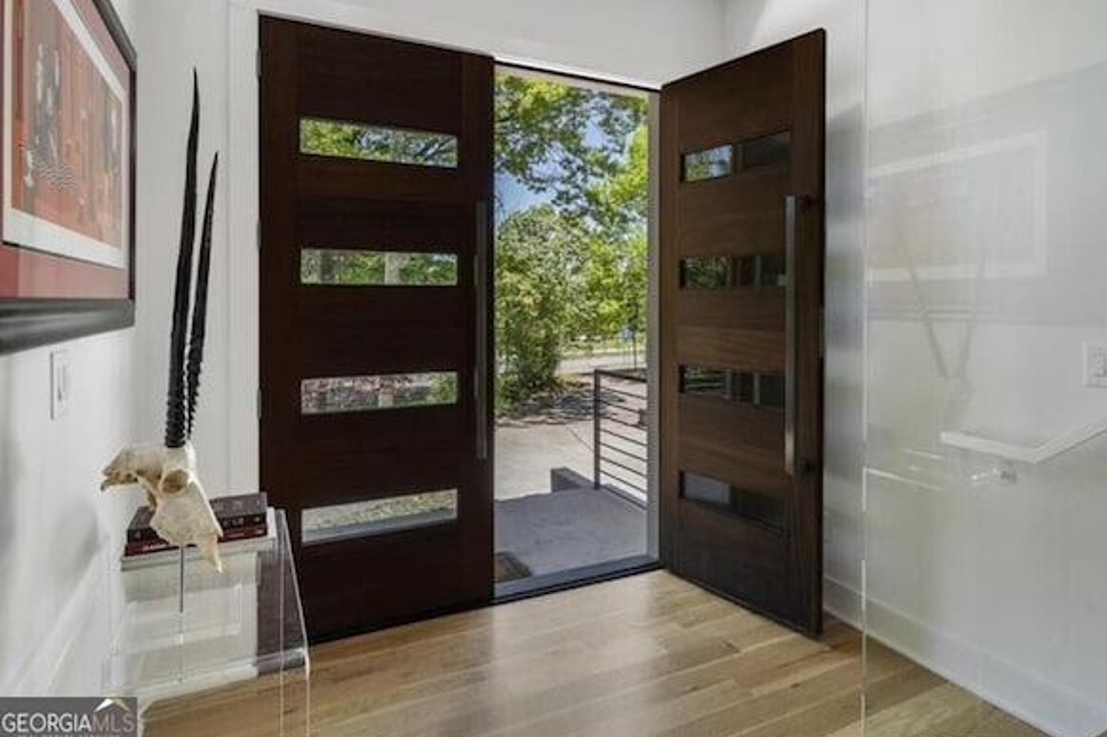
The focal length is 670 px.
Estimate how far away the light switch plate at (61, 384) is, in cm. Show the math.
Opposite edges: (60, 349), (60, 418)
Actual size ≈ 12.7 cm
Size in the image = 418 - 349 = 69 px
Depth = focal length · actual size / size in the image = 670 · 12.7 / 69 = 123.3 cm
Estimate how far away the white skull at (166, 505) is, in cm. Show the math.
Opposite edges: (101, 472), (222, 570)
Actual size ≈ 29.5 cm
Size in the image = √((222 - 101)² + (570 - 472)²) = 156 px
Depth = focal length · actual size / size in the image = 670 · 29.5 / 156 = 126.7 cm
